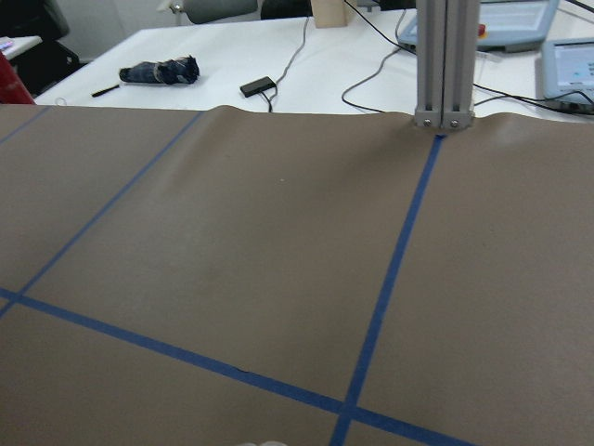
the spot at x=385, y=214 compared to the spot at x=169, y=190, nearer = spot at x=385, y=214
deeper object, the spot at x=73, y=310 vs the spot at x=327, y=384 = spot at x=73, y=310
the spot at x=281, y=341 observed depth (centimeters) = 38
